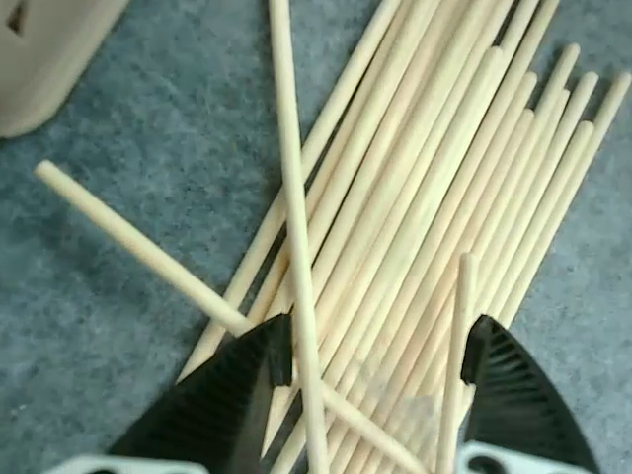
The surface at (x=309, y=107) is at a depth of 0.138 metres.
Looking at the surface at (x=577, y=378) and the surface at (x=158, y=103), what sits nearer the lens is the surface at (x=158, y=103).
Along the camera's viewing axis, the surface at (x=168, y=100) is 0.126 metres out.
